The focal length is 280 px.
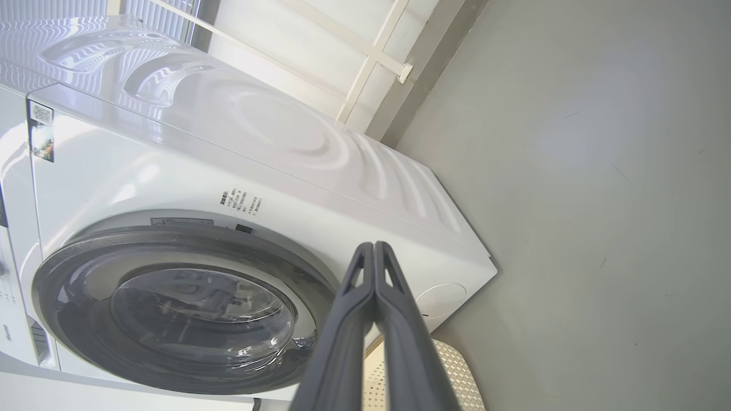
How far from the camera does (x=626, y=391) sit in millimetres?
293

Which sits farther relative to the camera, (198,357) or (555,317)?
(198,357)

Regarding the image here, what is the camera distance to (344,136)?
64.0 centimetres

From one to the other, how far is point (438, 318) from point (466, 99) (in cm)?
62.5

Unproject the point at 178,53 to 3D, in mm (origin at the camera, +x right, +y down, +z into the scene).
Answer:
(-362, -294, 524)

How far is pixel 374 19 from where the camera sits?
1.023 m

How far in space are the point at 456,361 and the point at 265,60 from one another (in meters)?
1.119

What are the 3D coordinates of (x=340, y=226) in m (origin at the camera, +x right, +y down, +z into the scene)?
(-0.037, 0.031, 0.402)

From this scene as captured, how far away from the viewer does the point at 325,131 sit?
59.8 cm

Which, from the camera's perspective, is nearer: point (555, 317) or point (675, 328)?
point (675, 328)

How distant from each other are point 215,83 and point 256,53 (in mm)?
601

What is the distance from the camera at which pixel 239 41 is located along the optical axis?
98.1 cm

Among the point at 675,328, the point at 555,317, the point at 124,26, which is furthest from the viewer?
the point at 124,26

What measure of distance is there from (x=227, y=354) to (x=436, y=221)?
471mm

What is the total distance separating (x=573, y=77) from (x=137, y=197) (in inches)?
28.94

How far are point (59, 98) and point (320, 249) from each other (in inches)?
13.67

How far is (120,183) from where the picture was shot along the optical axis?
326 millimetres

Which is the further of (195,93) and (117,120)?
(195,93)

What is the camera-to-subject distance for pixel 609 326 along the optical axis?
334 millimetres

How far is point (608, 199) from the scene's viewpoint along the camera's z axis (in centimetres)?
38.7

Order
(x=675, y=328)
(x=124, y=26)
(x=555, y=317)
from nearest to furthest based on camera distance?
1. (x=675, y=328)
2. (x=555, y=317)
3. (x=124, y=26)

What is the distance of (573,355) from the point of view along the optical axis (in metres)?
0.358

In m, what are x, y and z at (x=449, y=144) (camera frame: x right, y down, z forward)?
(0.248, -0.181, 0.822)
